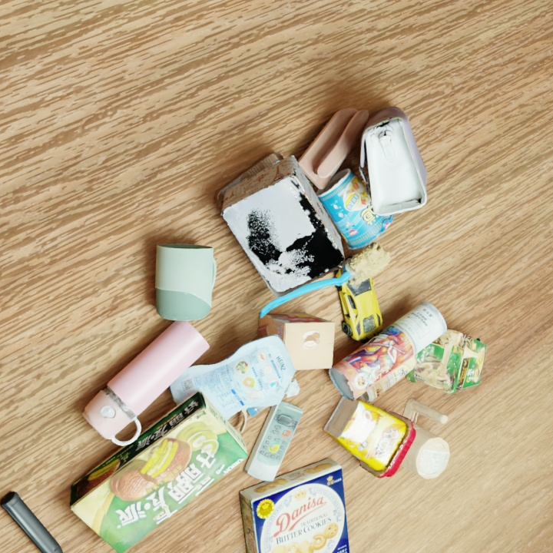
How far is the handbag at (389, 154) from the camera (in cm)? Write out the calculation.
Opposite edges: (378, 111), (411, 210)
Physical size across the view ≈ 16.9 cm
Size in the image = sqrt((411 - 378)^2 + (210 - 111)^2) = 104 px
Focal length ≈ 700 px
Distance = focal length * physical size / size in the image = 700 * 16.9 / 104 = 113.7 cm
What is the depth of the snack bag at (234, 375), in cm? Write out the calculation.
Opposite edges: (173, 400), (288, 352)
Physical size across the view ≈ 19.1 cm
Size in the image = sqrt((288 - 173)^2 + (400 - 352)^2) = 125 px
Distance = focal length * physical size / size in the image = 700 * 19.1 / 125 = 107.0 cm
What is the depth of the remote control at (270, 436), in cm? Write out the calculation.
Opposite edges: (290, 403), (257, 479)
Physical size across the view ≈ 13.9 cm
Size in the image = sqrt((290 - 257)^2 + (479 - 403)^2) = 83 px
Distance = focal length * physical size / size in the image = 700 * 13.9 / 83 = 117.2 cm
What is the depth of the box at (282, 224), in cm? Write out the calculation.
Opposite edges: (249, 169), (316, 279)
Physical size across the view ≈ 20.3 cm
Size in the image = sqrt((316 - 249)^2 + (279 - 169)^2) = 129 px
Distance = focal length * physical size / size in the image = 700 * 20.3 / 129 = 110.2 cm
